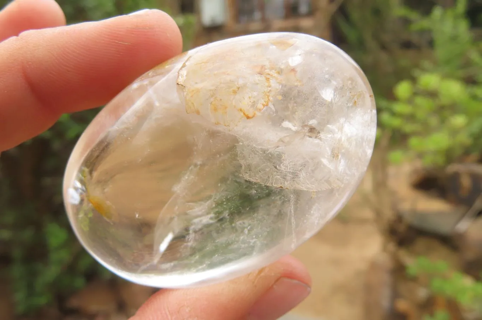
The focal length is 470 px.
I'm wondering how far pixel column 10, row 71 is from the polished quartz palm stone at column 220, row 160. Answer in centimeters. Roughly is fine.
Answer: about 5 centimeters
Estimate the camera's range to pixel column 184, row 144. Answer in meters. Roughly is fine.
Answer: about 0.09 meters
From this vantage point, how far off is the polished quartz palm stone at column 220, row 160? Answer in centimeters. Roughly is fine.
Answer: about 9 centimeters
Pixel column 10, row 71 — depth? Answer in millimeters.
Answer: about 96 millimeters
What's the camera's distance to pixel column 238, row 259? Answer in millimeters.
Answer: about 88 millimeters
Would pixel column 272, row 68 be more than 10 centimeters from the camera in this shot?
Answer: nope
